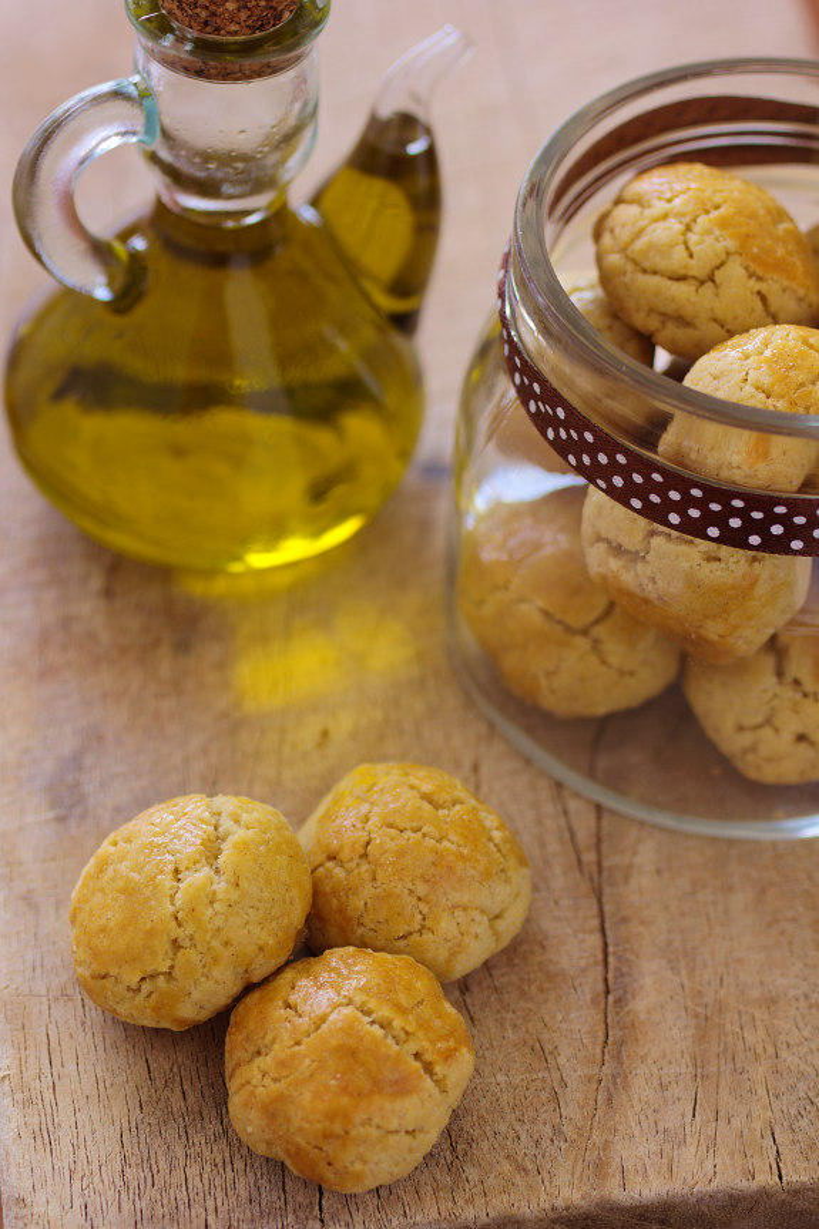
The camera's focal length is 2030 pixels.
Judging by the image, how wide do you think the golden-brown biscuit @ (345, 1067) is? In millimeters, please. Roughly 43 mm.
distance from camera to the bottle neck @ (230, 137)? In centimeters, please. Roughly 40 cm.
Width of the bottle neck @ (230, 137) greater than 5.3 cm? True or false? False.
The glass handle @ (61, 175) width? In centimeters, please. Roughly 3 cm.
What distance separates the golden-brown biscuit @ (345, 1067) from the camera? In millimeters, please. Roughly 360 mm.
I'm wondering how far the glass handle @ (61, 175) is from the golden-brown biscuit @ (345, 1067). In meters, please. Roughly 0.18 m.
